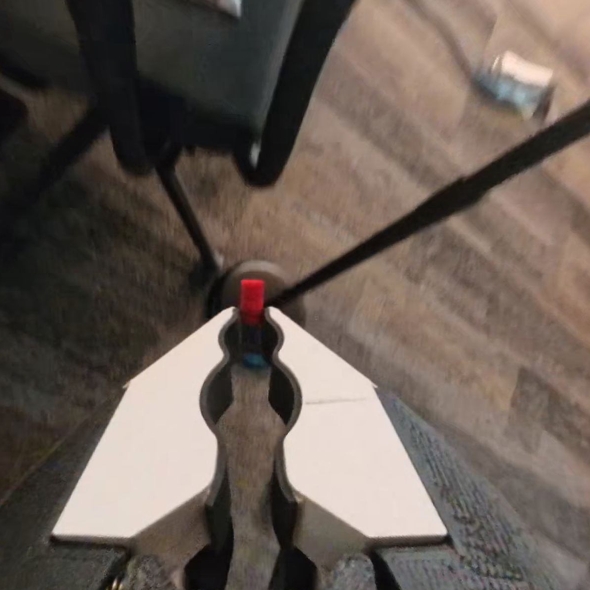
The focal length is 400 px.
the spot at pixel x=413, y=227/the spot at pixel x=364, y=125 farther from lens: spot at pixel x=364, y=125
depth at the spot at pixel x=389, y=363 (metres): 1.114
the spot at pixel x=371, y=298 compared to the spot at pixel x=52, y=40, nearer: spot at pixel x=52, y=40
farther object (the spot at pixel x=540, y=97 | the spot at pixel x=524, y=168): spot at pixel x=540, y=97
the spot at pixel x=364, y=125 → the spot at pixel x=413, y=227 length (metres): 0.857
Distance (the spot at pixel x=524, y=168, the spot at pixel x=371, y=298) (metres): 0.735
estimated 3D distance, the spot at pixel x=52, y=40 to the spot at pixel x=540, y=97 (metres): 1.745
